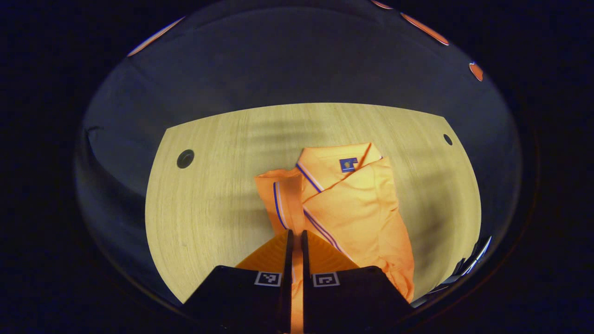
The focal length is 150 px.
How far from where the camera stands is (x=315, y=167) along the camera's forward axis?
27.1 cm

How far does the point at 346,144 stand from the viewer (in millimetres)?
309

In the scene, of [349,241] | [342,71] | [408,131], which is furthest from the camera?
[408,131]

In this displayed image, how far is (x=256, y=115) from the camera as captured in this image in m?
0.356

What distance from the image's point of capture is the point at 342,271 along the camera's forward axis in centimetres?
6.5

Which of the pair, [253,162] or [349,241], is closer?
[349,241]

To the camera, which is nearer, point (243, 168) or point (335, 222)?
point (335, 222)

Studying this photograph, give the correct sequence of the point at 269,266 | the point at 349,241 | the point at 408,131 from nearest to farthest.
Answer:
the point at 269,266 → the point at 349,241 → the point at 408,131

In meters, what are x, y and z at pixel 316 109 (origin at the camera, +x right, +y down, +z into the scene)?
(0.050, -0.182, 0.360)

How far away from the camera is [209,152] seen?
0.307 m

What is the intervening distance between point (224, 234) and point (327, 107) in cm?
41.8

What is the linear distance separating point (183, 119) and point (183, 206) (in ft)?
1.104

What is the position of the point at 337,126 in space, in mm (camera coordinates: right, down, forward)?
(96, -118, 333)

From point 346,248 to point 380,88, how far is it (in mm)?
448

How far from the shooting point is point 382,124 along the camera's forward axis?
340 mm

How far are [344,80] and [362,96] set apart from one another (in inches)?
3.40

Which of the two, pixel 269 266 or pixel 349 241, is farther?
pixel 349 241

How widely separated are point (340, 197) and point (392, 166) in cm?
15.5

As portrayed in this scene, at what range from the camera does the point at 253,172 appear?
0.925 feet

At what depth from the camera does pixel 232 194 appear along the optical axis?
0.857 feet

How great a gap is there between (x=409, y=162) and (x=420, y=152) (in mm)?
70

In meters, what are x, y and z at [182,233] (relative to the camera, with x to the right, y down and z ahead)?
(-0.246, 0.153, 0.219)

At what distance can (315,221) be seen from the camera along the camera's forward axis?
9.02 inches
